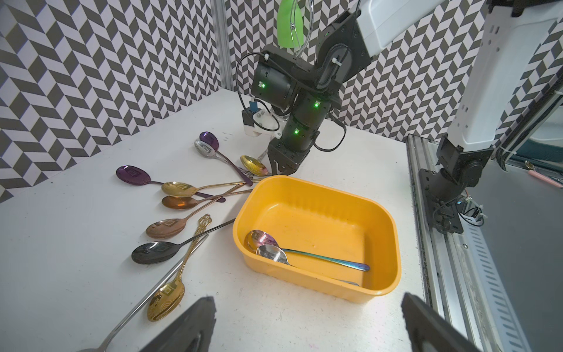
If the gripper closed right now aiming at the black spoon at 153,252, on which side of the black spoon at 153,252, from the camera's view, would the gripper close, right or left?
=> Right.
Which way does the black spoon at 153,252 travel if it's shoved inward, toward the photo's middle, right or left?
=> Right.
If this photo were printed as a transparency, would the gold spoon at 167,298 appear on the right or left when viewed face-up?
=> Left.
